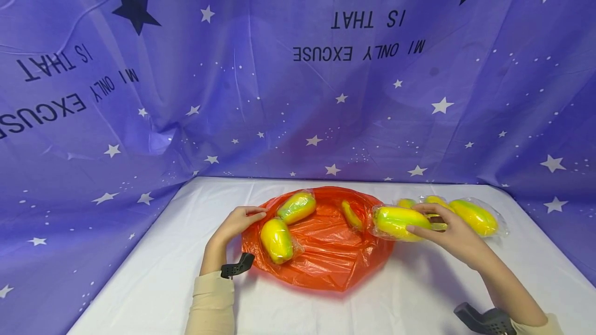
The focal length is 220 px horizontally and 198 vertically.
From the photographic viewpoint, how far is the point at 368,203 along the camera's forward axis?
516 millimetres

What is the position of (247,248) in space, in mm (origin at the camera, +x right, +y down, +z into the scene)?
(-110, 191, 464)

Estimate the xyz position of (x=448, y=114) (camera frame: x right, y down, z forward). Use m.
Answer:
(0.356, -0.141, 0.521)

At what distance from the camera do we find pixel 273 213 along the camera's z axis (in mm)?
556

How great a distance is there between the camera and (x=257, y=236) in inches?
19.41

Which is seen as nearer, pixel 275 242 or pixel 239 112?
pixel 275 242

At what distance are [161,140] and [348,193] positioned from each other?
480mm

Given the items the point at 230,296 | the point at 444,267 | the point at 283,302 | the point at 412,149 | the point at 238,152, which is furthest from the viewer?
the point at 238,152

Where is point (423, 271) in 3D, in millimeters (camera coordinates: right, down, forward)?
(268, 249, 473)

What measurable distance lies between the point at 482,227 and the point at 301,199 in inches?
16.22

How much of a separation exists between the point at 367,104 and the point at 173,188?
646 millimetres

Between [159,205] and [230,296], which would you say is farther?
[159,205]

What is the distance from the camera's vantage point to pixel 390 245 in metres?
0.462

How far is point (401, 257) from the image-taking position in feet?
1.638

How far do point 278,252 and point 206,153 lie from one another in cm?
40.9

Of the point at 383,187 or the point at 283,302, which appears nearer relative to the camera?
the point at 283,302

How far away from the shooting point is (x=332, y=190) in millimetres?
584

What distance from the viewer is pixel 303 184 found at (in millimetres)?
717

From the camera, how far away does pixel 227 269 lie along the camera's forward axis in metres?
0.405

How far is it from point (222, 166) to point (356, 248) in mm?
485

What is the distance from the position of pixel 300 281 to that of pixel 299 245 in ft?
0.248

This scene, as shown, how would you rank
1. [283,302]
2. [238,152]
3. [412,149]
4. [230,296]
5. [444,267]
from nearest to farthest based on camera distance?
[230,296] < [283,302] < [444,267] < [412,149] < [238,152]

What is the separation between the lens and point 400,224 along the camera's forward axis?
15.89 inches
